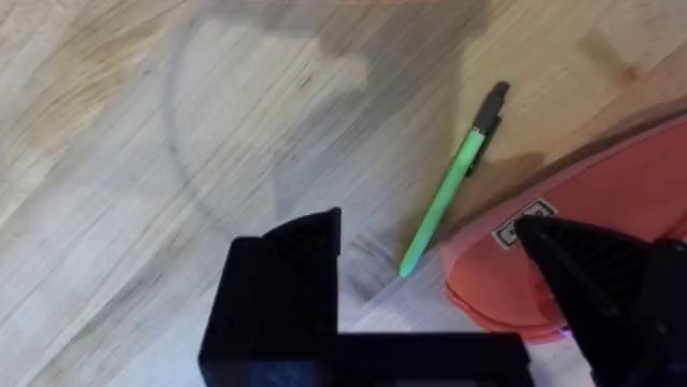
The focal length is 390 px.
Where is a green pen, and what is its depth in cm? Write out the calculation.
Position in the image: (446, 194)
Edge pixels: (402, 276), (506, 83)
Span in the image = sqrt((506 - 402)^2 + (276 - 83)^2) = 219 px
Actual span ≈ 14.7 cm
Depth = focal length * actual span / span in the image = 390 * 14.7 / 219 = 26.2 cm
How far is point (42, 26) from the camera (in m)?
0.25
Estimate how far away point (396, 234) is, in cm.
28.2
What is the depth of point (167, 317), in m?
0.30
